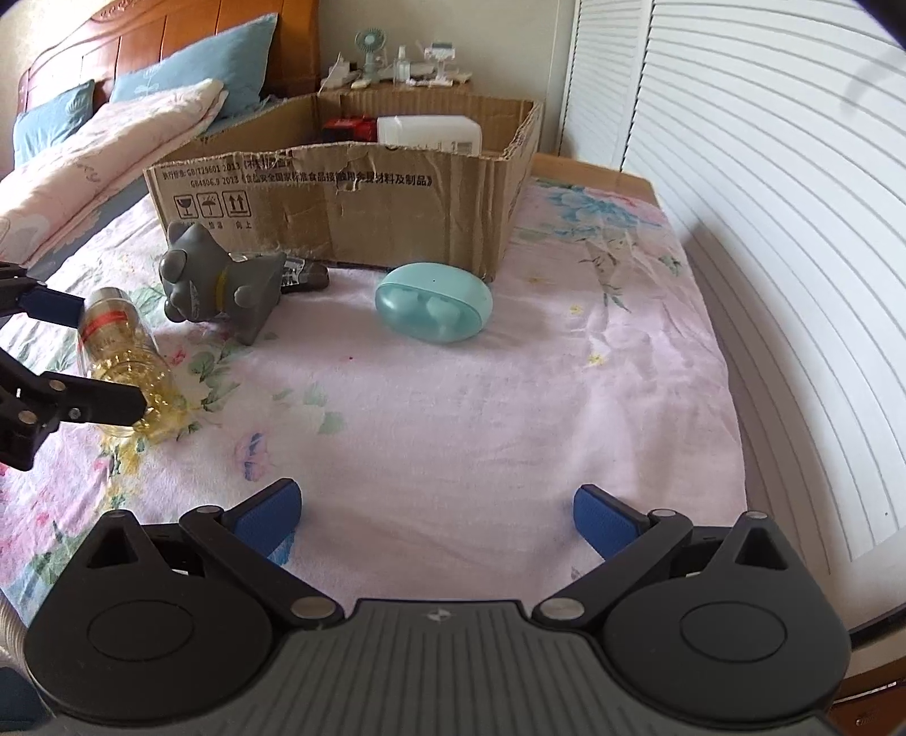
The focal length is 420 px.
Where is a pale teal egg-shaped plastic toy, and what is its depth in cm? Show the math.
Location: (432, 302)
Opposite edges: (378, 286), (488, 318)
Apparent size = sqrt((488 - 378)^2 + (318 - 286)^2) = 115 px
Actual size ≈ 5.7 cm
Depth = focal length * actual size / apparent size = 420 * 5.7 / 115 = 20.8 cm
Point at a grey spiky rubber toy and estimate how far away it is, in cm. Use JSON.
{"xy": [205, 285], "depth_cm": 18.4}
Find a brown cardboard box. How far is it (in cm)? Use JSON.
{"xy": [256, 182], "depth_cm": 21.0}
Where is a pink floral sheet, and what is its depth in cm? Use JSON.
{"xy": [439, 466], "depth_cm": 16.1}
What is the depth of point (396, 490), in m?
0.15
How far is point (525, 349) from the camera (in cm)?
20.3
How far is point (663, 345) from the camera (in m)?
0.20
